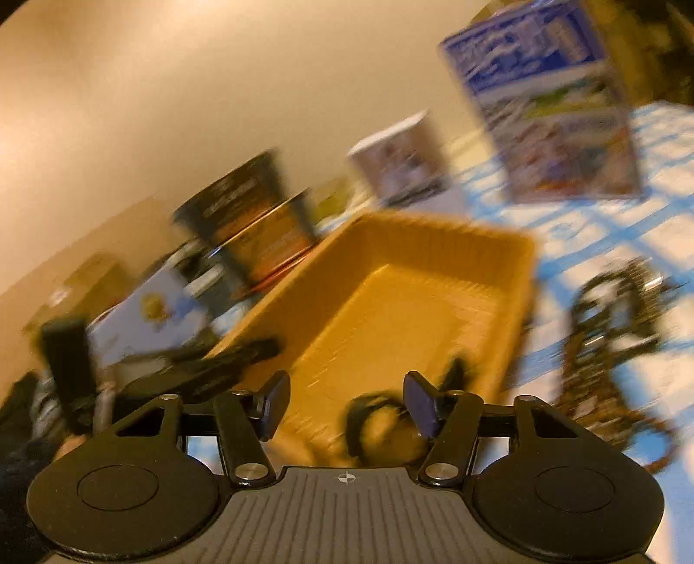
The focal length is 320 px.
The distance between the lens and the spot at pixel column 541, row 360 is 0.22 meters.
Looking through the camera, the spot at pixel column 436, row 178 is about 0.46 meters away.
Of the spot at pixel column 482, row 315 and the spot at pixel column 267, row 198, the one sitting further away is the spot at pixel column 267, row 198.
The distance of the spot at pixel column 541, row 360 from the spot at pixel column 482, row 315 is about 0.09 meters.
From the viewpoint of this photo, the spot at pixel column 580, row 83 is 0.25 meters away.
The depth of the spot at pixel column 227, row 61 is 1.02 meters.
